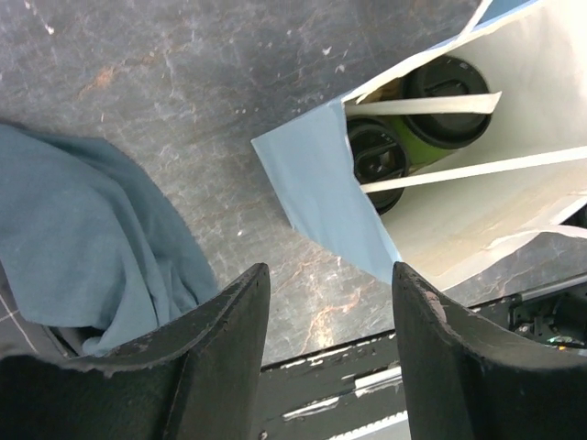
Cutting the print down the middle and keeping only the left piece, would you still have most of the blue-grey cloth @ (89, 237)?
a: no b: yes
b
Pushing the blue-grey cloth @ (89, 237) leftward: does that bring it nearer the image centre?
a: no b: yes
a
Swinging the camera to the right, is the bag @ (575, 109) lost from view later or earlier than the middle of the current shot?
a: earlier b: later
b
